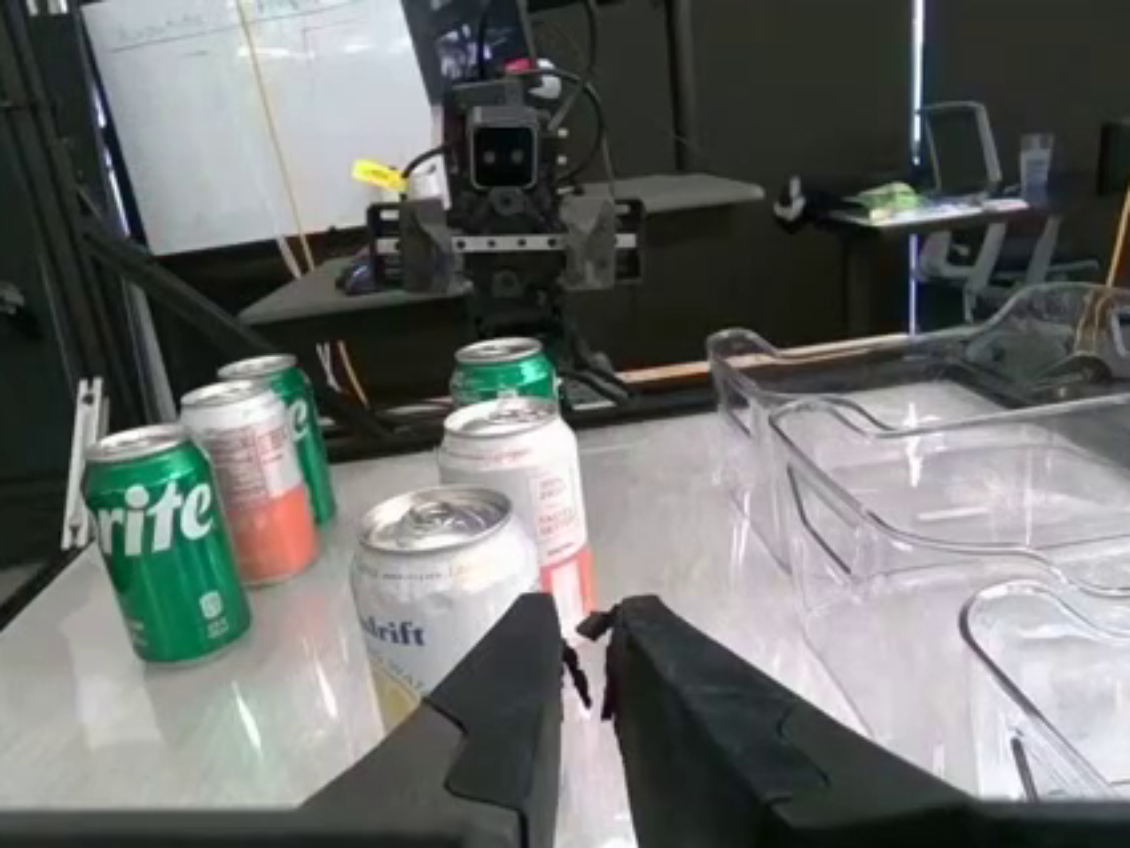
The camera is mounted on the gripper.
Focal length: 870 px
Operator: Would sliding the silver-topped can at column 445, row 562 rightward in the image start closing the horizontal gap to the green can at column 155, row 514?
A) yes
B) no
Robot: B
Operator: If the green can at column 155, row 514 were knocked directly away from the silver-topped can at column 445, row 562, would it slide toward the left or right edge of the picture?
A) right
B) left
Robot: B
